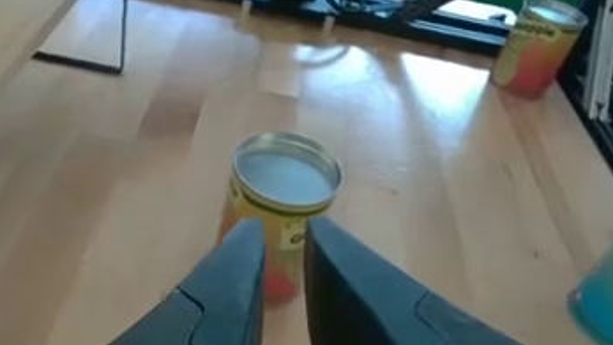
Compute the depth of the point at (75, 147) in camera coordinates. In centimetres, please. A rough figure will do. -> Approximately 46 centimetres
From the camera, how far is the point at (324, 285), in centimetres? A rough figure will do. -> Approximately 9 centimetres
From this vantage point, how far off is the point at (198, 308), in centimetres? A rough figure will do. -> Approximately 7 centimetres
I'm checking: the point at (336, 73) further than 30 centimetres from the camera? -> Yes
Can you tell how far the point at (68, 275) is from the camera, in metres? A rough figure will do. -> Approximately 0.37 metres
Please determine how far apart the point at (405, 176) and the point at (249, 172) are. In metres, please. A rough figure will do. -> Approximately 0.23 metres
